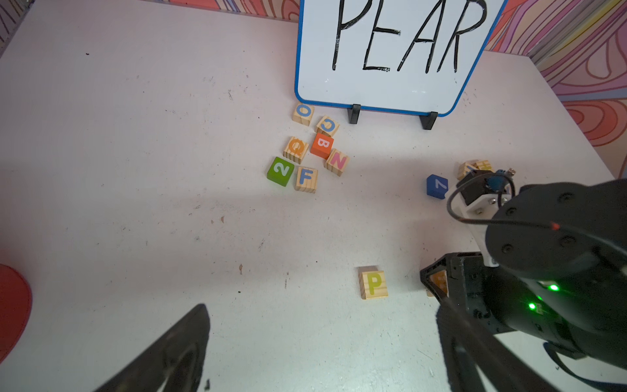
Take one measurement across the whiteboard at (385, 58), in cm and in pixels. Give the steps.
Real size ~ 29.9 cm
Edges: (297, 58), (478, 58)
Size in the image = 478 - 297 = 181 px
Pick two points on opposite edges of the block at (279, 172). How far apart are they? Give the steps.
Real size ~ 3.3 cm
Edges: (275, 182), (286, 160)
Size in the image = sqrt((286 - 275)**2 + (182 - 160)**2) = 25 px
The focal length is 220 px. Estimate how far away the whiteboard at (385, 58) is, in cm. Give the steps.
Distance from the camera = focal length * real size / size in the image = 220 * 29.9 / 181 = 36.3 cm
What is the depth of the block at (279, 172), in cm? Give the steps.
Distance from the camera = focal length * real size / size in the image = 220 * 3.3 / 25 = 29.0 cm
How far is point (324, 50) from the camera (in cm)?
32.5
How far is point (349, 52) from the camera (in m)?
0.33
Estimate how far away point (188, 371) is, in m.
0.08
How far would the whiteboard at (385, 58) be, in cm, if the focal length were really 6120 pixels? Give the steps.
Distance from the camera = focal length * real size / size in the image = 6120 * 29.9 / 181 = 1011.0 cm
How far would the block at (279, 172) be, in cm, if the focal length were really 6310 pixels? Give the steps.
Distance from the camera = focal length * real size / size in the image = 6310 * 3.3 / 25 = 832.9 cm
